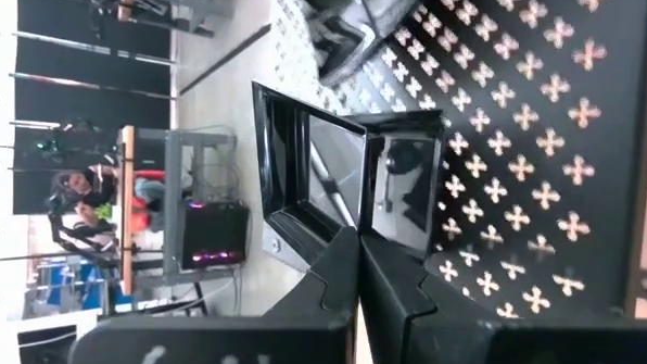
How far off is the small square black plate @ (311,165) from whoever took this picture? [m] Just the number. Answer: 0.143
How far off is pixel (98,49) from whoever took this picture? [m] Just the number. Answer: 4.009
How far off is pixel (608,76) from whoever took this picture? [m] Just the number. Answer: 0.091
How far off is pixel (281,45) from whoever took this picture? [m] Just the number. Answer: 0.250
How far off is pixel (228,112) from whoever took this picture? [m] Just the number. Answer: 3.155
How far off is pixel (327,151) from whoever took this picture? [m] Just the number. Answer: 0.134
